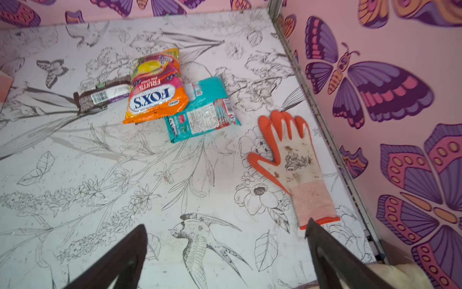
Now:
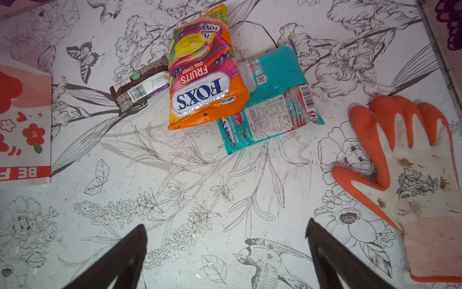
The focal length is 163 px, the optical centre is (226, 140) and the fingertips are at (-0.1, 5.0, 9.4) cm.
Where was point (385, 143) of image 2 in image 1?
[276, 136]
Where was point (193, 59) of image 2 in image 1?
[150, 75]
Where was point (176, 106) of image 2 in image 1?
[132, 106]
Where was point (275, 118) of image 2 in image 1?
[208, 119]
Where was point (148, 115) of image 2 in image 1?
[106, 116]
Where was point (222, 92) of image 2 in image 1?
[169, 96]
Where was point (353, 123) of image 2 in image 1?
[260, 126]
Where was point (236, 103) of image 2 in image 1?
[179, 105]
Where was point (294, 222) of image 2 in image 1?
[221, 197]
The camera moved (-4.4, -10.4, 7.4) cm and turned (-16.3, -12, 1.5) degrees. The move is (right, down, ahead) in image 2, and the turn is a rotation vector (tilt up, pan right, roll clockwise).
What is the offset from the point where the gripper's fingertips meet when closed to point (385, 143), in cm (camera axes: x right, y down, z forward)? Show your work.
Same point in image 1: (276, 136)
Lens distortion: small
With the camera's turn undone = (276, 136) rotated by (16.3, 12, -1.5) degrees = (320, 83)
Shift in x = 320 − 385 = -65 px
Pixels from centre = 320 − 226 = 94 px
Depth = (focal length × move right − pixels from centre × move ahead) ÷ shift = (163 × (-4.4) − 94 × 7.4) ÷ (-65) = (-717.2 − 695.6) ÷ (-65) = -1412.8 ÷ (-65) = 21.7 cm
Right of the camera = (x − centre x) × depth ÷ focal length = (385 − 226) × 21.7 ÷ 163 = 21.2 cm
Down from the camera = (y − centre y) × depth ÷ focal length = (143 − 140) × 21.7 ÷ 163 = 0.4 cm
From the fingertips = (right, down, depth) − fingertips = (21.2, 0.4, 21.7) − (-0.1, 5.0, 9.4) = (21.3, -4.6, 12.3) cm
Would closing now pinch that exact spot? no
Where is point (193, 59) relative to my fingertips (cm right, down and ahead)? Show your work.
Same point in image 1: (150, 75)
Lens distortion: small
With the camera's turn undone = (150, 75) rotated by (16.3, 12, -1.5) degrees = (177, 23)
Shift in y = 23 − 59 = -36 px
Pixels from centre = 23 − 140 = -117 px
Depth = (focal length × move down − pixels from centre × move ahead) ÷ shift = (163 × (-10.4) − (-117) × 7.4) ÷ (-36) = (-1695.2 − (-865.8)) ÷ (-36) = -829.4 ÷ (-36) = 23.0 cm
Right of the camera ≈ -4.7 cm
Down from the camera ≈ -10.8 cm
From the fingertips = (right, down, depth) − fingertips = (-4.7, -10.8, 23.0) − (-0.1, 5.0, 9.4) = (-4.6, -15.8, 13.6) cm
Would closing now pinch that exact spot? no
